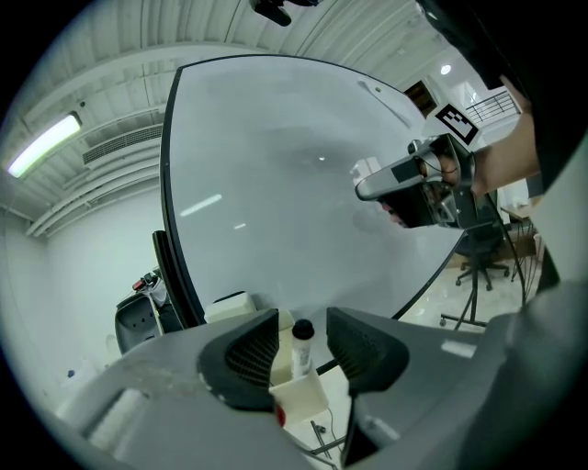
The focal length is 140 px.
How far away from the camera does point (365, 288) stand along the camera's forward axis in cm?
23.7

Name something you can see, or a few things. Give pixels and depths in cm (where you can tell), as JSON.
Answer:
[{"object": "small cream holder", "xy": [299, 397]}, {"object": "whiteboard", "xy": [295, 184], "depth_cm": 22.5}, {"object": "black cap", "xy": [303, 329]}]

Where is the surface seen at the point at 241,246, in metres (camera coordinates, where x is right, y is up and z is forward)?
(-0.080, -0.014, 0.193)

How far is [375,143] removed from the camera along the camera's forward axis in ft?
0.974

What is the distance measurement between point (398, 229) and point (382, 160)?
182 mm

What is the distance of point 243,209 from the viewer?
0.200 metres

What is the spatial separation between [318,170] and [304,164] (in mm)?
27

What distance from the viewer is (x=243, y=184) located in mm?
203

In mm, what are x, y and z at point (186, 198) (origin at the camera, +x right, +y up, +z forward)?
(-167, 59, 177)

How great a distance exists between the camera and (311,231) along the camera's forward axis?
22.3cm

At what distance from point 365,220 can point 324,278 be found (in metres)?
0.137

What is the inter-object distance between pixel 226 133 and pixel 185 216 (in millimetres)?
166

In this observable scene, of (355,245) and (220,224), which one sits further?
(355,245)

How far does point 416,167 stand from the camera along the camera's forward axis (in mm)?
117

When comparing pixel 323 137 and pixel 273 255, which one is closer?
pixel 273 255

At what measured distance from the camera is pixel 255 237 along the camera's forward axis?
0.200m

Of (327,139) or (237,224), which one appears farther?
(327,139)

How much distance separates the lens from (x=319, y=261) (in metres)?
0.220
